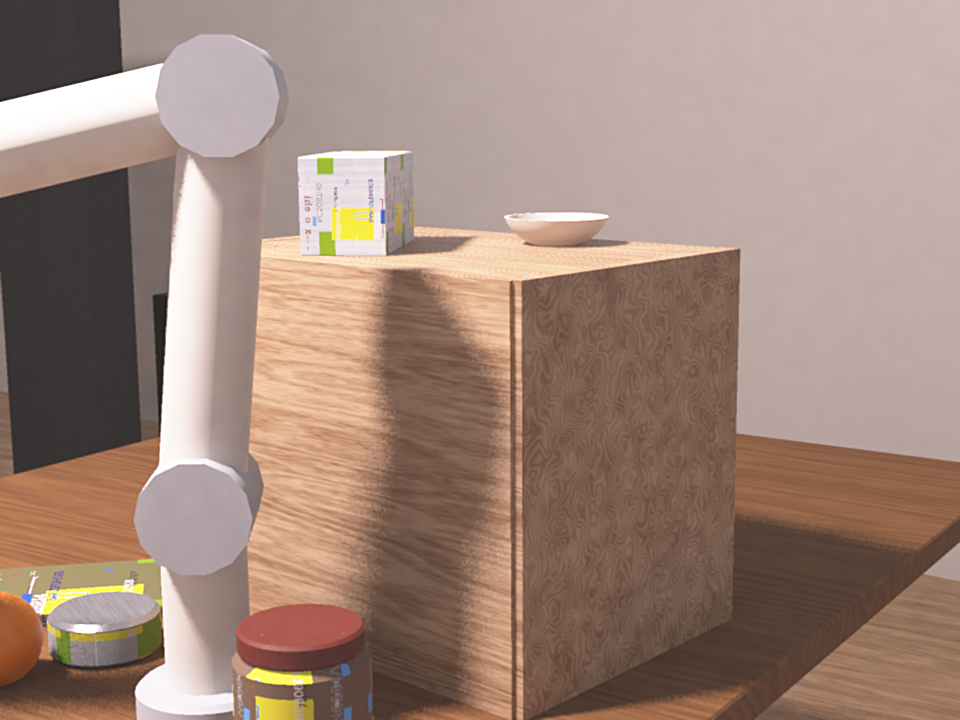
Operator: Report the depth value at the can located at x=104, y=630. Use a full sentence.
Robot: Relative to the camera, the can located at x=104, y=630 sits at a depth of 1075 mm.
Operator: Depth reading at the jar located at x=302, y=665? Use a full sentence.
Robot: The jar located at x=302, y=665 lies at roughly 808 mm from the camera.
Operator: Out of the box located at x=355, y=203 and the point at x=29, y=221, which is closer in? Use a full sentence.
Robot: Between the box located at x=355, y=203 and the point at x=29, y=221, the one closer to the camera is the box located at x=355, y=203.
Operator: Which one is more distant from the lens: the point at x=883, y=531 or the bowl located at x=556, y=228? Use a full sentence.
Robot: Of the point at x=883, y=531 and the bowl located at x=556, y=228, the camera is farther from the point at x=883, y=531.
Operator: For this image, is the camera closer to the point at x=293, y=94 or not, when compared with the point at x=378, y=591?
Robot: No
